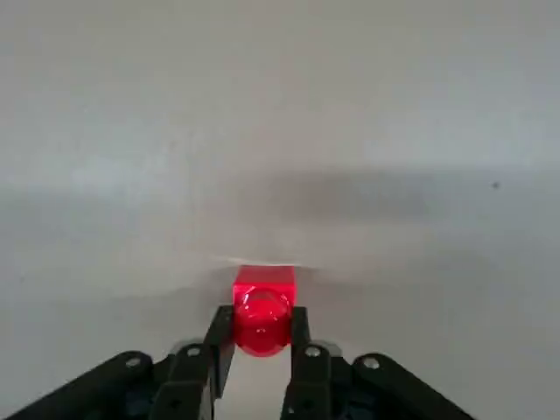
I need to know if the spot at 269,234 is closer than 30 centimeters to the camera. yes
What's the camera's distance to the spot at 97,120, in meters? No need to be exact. 0.18 meters
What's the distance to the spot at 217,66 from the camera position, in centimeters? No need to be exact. 18 centimeters
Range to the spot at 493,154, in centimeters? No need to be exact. 18 centimeters
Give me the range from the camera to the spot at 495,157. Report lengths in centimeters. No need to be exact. 18 centimeters
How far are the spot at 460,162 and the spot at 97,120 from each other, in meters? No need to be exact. 0.20 meters
